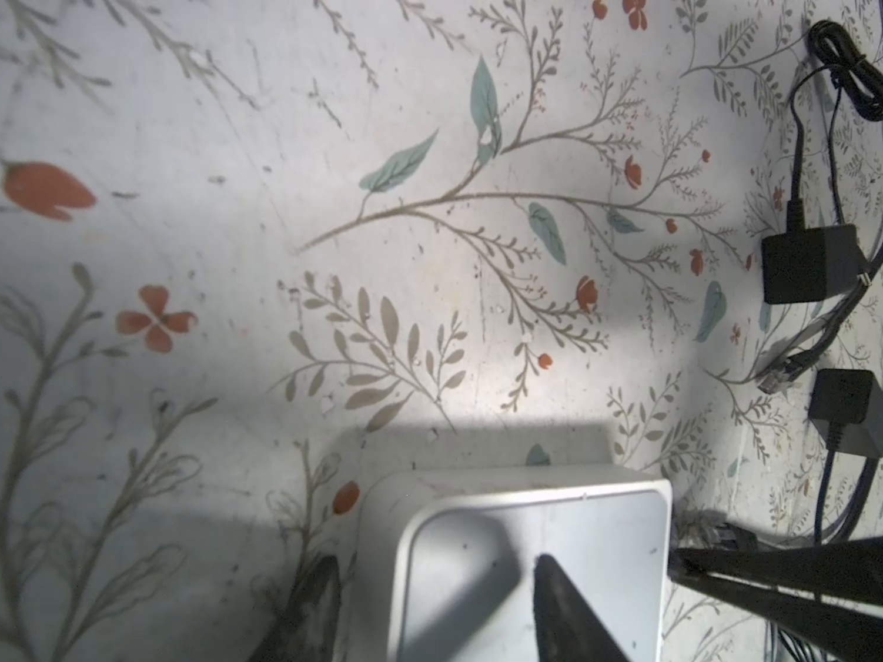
Q1. How much distance separates the camera from the black adapter at (848, 413)? (in cm) Answer in JSON.
A1. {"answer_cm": 24.1}

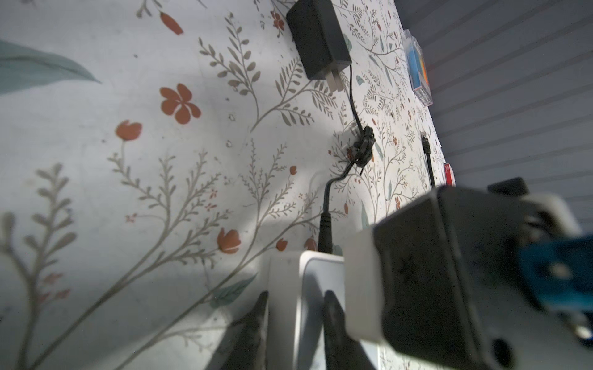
Q2. How much distance separates the camera from the black adapter at (311, 19)? (in cm) Answer in JSON.
A2. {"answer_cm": 15.1}

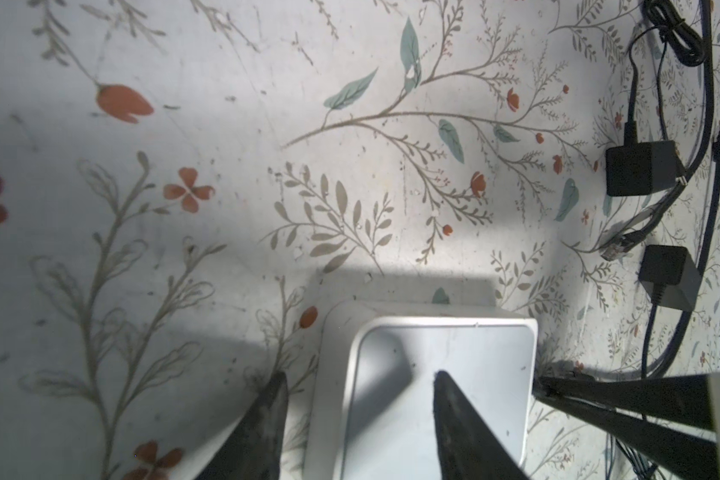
Q3. How much distance separates the camera from the black adapter at (669, 274)? (in cm) Answer in JSON.
A3. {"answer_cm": 24.2}

